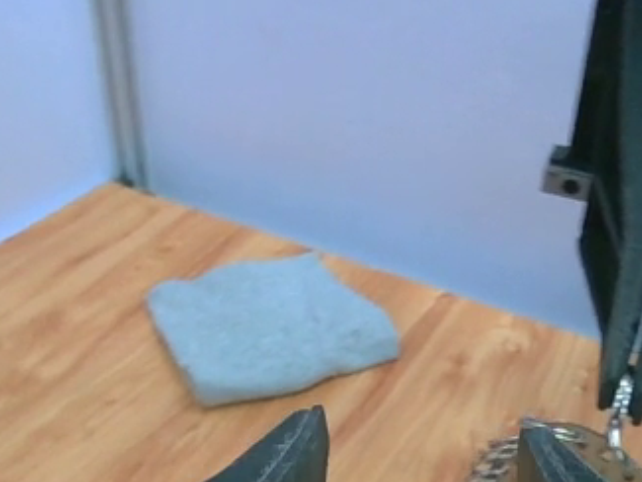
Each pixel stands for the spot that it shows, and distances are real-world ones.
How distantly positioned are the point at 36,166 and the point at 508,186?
519 millimetres

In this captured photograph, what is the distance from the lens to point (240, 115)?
92.2 cm

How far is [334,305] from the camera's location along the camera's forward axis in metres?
0.75

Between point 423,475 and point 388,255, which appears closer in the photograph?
point 423,475

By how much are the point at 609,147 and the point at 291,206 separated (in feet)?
2.44

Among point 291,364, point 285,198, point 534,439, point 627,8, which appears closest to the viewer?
point 534,439

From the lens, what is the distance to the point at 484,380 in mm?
694

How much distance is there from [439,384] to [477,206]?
0.735 ft

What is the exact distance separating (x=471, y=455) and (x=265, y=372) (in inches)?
7.41

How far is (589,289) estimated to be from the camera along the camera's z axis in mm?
214

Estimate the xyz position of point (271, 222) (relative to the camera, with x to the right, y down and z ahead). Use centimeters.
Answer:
(-5.8, -2.1, 97.2)

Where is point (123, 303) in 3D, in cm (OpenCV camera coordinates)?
(-19.1, 6.3, 78.2)

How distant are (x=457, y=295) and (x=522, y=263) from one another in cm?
8.4

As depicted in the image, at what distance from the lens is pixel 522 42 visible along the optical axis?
0.73 m

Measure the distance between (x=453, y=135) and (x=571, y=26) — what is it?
161 millimetres

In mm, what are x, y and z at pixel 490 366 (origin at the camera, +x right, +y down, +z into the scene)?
(160, 118, 711)

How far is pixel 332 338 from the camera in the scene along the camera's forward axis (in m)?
0.70

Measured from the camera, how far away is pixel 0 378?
2.253 ft

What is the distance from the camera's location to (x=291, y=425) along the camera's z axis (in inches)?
5.25

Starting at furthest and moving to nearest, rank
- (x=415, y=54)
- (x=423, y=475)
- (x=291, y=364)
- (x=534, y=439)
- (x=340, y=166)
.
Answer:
(x=340, y=166)
(x=415, y=54)
(x=291, y=364)
(x=423, y=475)
(x=534, y=439)

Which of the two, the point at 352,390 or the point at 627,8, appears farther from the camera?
the point at 352,390

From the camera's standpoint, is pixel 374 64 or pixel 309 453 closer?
pixel 309 453

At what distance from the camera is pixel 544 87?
0.73 meters
